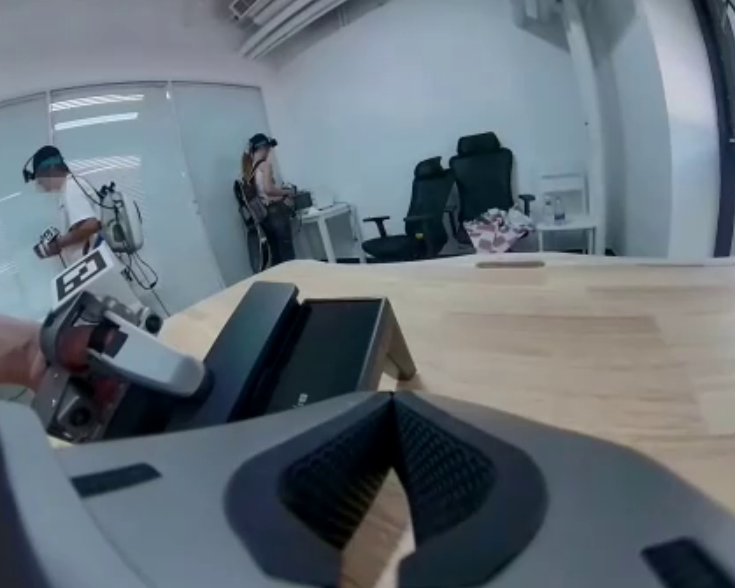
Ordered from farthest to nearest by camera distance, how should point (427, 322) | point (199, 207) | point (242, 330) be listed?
point (199, 207) > point (427, 322) > point (242, 330)

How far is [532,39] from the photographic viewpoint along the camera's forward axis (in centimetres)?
127.6

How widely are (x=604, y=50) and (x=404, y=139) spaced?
1.764 m

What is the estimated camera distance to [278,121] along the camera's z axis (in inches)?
108.93

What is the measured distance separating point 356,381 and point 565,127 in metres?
2.399

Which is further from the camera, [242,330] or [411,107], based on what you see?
[411,107]

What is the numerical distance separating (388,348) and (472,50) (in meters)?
2.573

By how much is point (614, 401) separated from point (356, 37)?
10.393 ft

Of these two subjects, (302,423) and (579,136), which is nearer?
(302,423)

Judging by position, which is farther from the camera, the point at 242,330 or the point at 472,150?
the point at 472,150

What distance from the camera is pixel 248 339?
174mm

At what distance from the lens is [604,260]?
328 mm

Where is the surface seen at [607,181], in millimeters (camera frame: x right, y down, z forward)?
(1786, -799, 1414)

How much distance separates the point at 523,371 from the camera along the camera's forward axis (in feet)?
0.700

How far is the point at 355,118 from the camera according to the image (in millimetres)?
2329

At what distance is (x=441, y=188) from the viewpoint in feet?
6.568

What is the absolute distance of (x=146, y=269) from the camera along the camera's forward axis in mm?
2056

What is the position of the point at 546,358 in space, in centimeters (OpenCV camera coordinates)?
(16.4, 6.4, 21.5)

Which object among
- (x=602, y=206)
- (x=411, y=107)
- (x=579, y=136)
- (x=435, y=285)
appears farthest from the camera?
(x=411, y=107)

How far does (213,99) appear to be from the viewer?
7.100 feet

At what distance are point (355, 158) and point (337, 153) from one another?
0.758ft

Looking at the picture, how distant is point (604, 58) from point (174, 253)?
12.372 ft

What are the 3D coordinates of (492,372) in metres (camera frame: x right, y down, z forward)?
(0.112, 0.074, 0.225)
